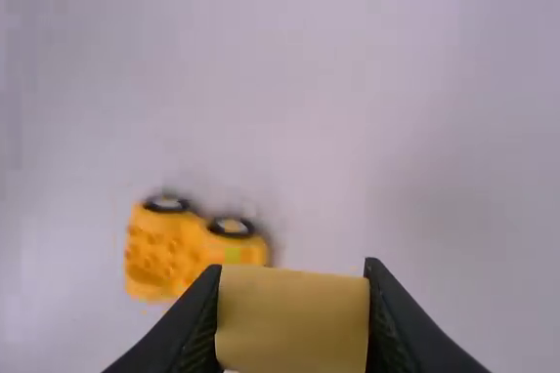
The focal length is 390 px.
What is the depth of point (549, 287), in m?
0.171
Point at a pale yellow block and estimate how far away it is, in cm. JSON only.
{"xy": [285, 321], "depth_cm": 8.0}
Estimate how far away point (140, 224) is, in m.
0.234
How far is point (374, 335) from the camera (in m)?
0.077
